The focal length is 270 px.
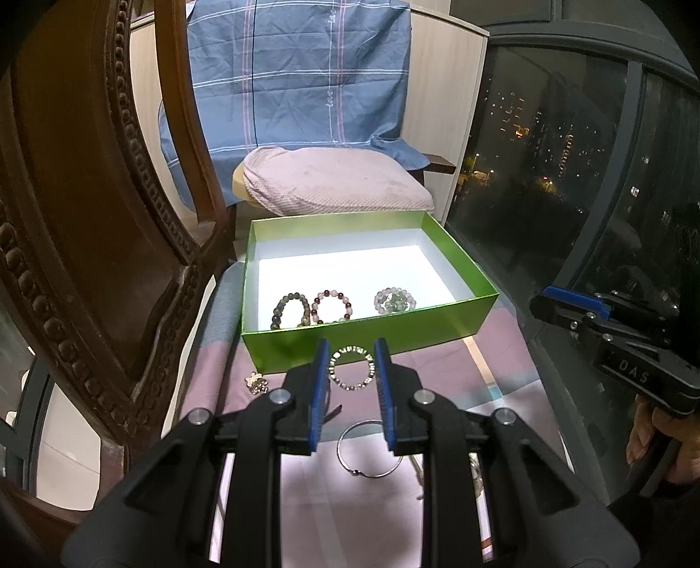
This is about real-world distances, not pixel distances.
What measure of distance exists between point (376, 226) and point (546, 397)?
1.139 feet

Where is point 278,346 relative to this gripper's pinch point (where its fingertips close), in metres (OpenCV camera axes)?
(-0.064, 0.028, 0.100)

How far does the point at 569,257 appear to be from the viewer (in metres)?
0.603

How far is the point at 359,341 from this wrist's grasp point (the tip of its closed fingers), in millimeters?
126

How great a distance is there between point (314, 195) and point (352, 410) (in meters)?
0.330

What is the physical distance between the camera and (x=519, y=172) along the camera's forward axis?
0.834 metres

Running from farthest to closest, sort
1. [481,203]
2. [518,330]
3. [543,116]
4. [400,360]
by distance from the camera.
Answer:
1. [481,203]
2. [543,116]
3. [518,330]
4. [400,360]

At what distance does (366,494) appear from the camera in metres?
0.171

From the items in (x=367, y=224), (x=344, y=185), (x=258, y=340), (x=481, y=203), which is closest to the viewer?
(x=258, y=340)

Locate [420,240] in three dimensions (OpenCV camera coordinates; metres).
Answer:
(0.119, -0.062, 0.441)

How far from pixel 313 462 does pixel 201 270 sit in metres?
0.220

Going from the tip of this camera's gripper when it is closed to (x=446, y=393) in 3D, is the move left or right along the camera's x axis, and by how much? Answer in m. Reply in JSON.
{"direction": "right", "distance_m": 0.103}

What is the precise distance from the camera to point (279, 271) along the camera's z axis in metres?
0.384

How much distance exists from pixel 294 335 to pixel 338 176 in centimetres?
36.4

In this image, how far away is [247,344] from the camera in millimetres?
220

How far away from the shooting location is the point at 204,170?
267mm

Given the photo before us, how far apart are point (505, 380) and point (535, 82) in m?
1.035

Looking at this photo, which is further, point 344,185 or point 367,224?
point 344,185

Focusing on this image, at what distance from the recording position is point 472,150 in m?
1.072

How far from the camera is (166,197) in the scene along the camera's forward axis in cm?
19.3

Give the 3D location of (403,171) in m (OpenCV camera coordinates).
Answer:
(0.127, -0.255, 0.601)

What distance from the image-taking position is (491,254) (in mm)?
1063

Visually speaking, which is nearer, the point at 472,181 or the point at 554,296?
the point at 554,296

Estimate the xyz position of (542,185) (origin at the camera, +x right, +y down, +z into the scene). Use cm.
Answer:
(68.1, -32.6, 72.8)

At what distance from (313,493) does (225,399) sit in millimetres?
126

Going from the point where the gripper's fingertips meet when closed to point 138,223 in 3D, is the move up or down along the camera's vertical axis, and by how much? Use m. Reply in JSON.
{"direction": "up", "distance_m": 0.077}

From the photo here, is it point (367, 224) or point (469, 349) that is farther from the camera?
point (367, 224)
